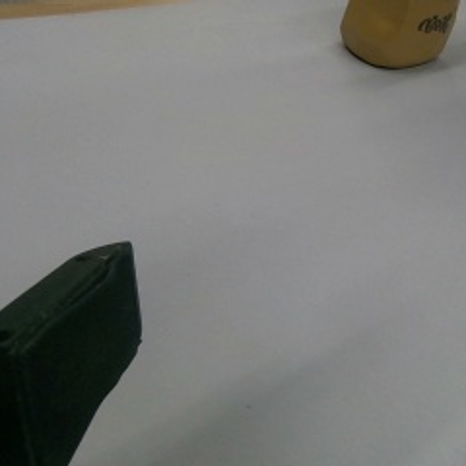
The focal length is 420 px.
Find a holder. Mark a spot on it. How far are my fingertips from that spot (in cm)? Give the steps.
Where the fingertips would meet: at (327, 261), depth ~ 11.4 cm
Holder: at (399, 32), depth ~ 29.2 cm
Forward = object depth - fingertip depth = 29.2 - 11.4 = 17.8 cm
Right of the fingertips ~ 6.5 cm
Down from the fingertips ~ -14.7 cm
Distance = sqrt(forward**2 + right**2 + down**2) = sqrt(17.8**2 + 6.5**2 + (-14.7)**2) = 24.0 cm
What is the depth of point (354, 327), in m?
0.156
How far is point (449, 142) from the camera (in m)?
0.252
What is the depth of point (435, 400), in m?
0.139
